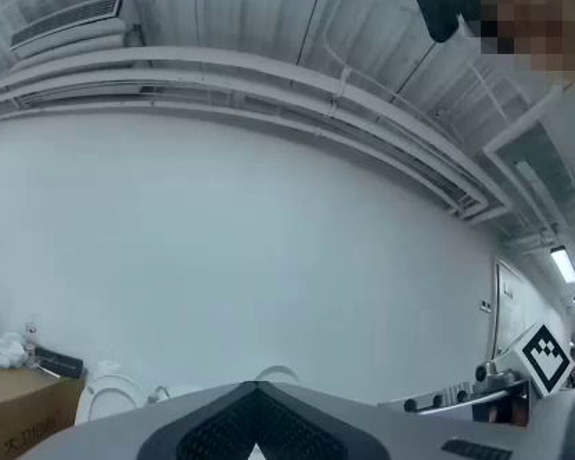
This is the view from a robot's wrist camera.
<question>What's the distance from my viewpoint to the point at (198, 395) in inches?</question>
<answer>I'd say 2.9 inches.</answer>
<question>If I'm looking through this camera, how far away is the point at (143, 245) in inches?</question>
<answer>Its depth is about 40.3 inches.</answer>
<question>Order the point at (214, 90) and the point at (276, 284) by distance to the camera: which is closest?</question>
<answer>That would be the point at (276, 284).</answer>
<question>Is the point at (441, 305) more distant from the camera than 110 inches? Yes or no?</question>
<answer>No.</answer>
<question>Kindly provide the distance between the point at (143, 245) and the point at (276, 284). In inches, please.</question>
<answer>I'd say 31.7 inches.</answer>
